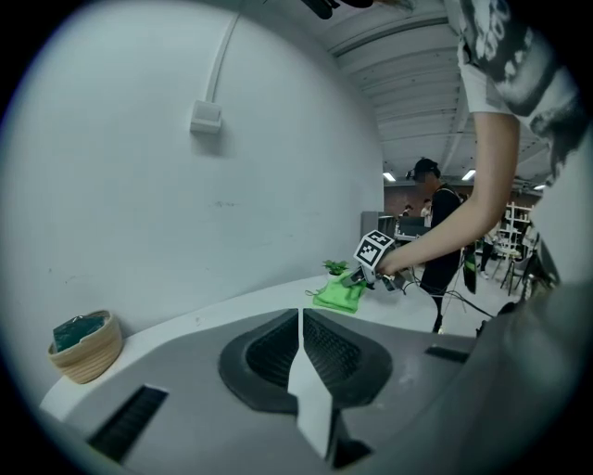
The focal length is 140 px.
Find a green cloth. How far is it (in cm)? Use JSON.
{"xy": [334, 296], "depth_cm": 42.6}
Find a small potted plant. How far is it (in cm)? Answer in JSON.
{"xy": [336, 269], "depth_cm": 51.2}
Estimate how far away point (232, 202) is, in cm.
41.6
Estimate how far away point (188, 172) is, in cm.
31.2
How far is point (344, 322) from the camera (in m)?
0.08
